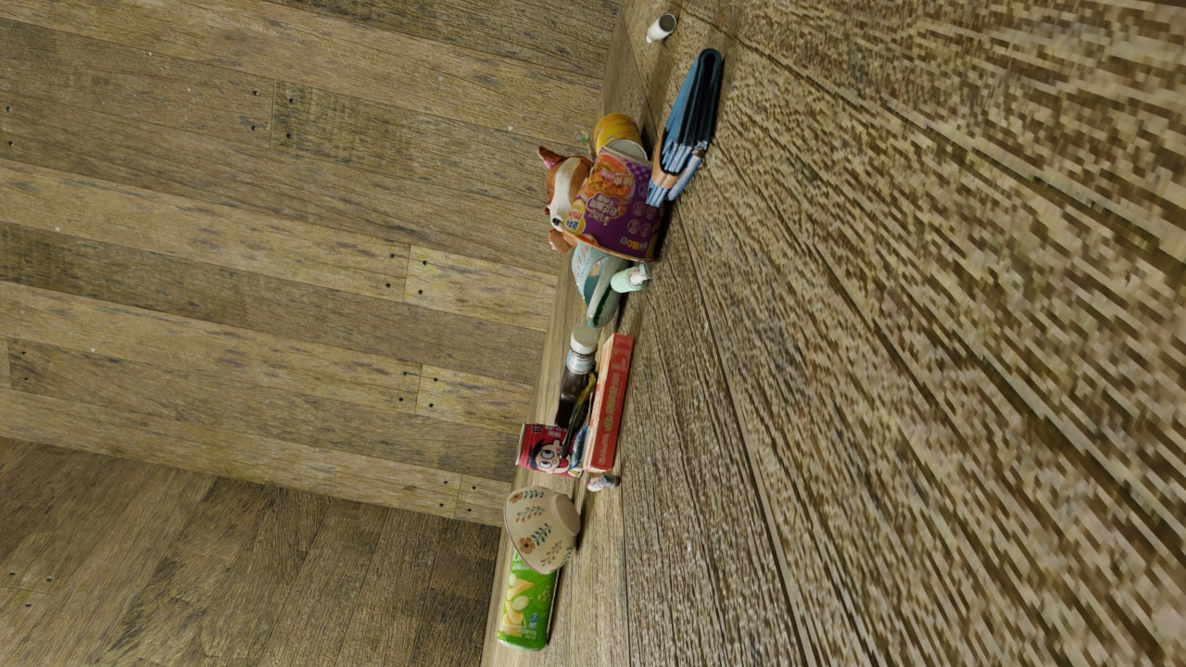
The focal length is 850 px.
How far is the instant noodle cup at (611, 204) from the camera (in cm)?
90.9
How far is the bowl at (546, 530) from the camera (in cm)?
108.3
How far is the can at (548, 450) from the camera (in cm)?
120.1
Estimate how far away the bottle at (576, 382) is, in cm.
118.1
